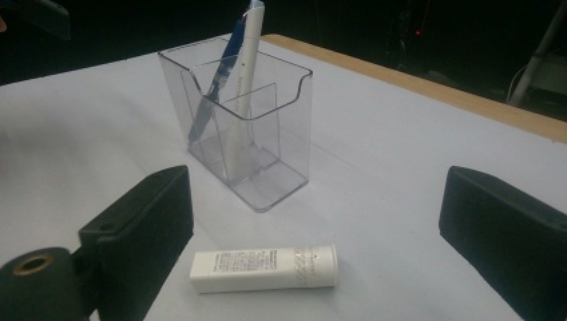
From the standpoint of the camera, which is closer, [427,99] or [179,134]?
[179,134]

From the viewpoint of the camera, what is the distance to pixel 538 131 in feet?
1.142

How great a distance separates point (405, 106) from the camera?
0.368 metres

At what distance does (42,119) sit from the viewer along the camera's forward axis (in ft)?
1.217

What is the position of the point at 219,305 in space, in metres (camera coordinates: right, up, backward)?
(-0.039, -0.089, -0.178)

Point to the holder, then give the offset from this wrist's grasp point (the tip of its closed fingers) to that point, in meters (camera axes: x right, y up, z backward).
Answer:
[268,154], offset (-0.020, 0.011, -0.096)

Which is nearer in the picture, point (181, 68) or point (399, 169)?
point (181, 68)

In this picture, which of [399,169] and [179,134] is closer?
[399,169]

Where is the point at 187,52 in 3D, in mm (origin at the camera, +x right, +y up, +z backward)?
(-87, 97, -263)

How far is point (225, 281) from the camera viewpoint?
173mm

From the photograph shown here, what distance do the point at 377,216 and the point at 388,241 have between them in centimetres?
2.4

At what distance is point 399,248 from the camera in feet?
0.676

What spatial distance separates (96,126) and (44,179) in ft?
0.320

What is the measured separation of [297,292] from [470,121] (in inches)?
11.38

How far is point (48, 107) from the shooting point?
0.397 m

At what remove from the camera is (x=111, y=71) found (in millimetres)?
497

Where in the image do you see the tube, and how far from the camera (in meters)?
[264,266], 0.173 meters

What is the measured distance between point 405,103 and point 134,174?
0.326 meters

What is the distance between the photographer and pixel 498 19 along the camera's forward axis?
1417mm
